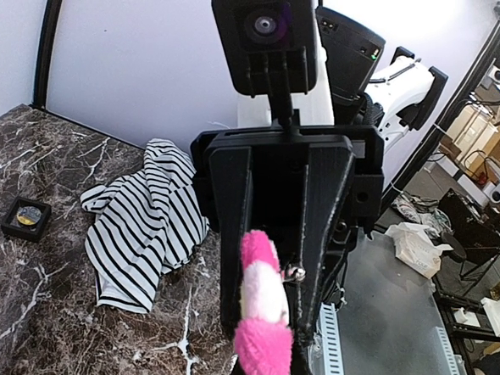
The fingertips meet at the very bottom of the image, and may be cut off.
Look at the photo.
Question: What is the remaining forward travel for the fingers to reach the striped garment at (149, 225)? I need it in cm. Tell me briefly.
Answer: 33.1 cm in the pointing direction.

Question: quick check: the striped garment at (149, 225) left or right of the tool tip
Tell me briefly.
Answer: Confirmed: left.

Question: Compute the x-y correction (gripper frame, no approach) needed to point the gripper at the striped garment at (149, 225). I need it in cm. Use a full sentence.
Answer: It's 18.1 cm left and 12.9 cm down in the gripper's frame.

